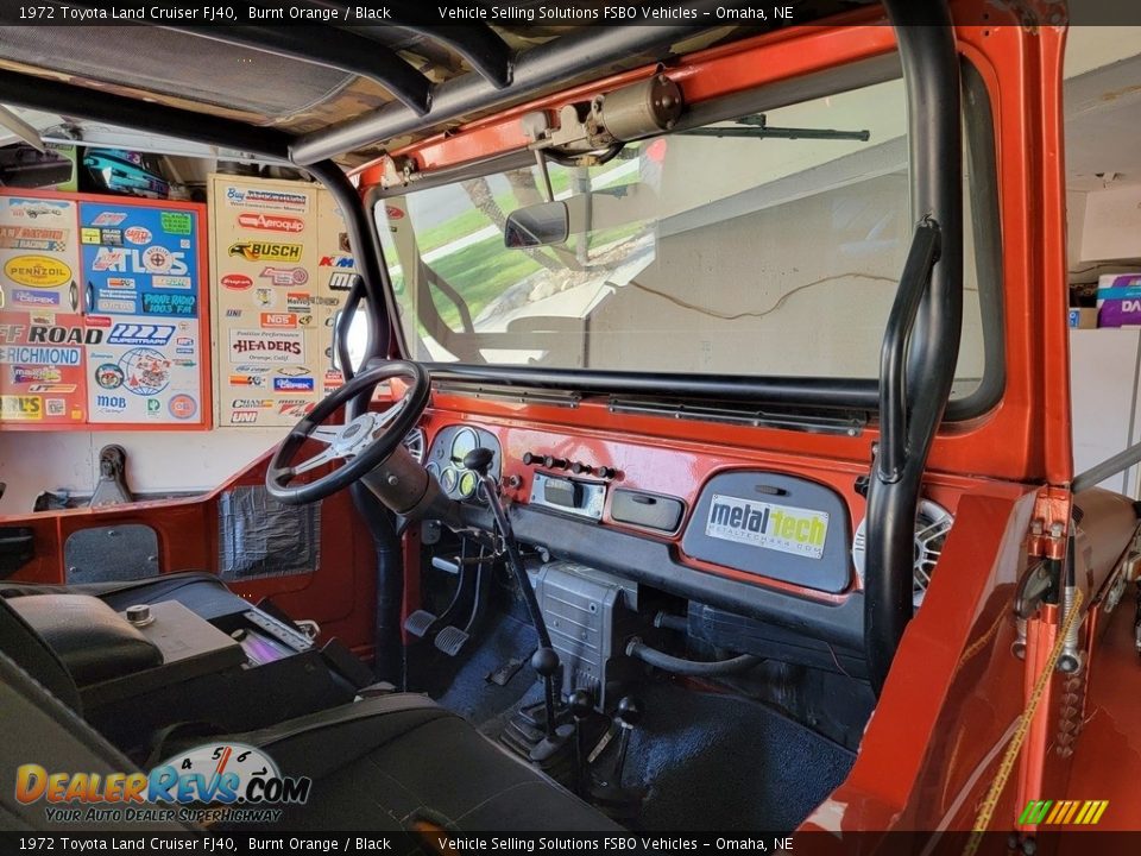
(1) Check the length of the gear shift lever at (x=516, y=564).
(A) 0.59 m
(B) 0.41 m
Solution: A
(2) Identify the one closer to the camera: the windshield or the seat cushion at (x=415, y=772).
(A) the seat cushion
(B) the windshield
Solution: A
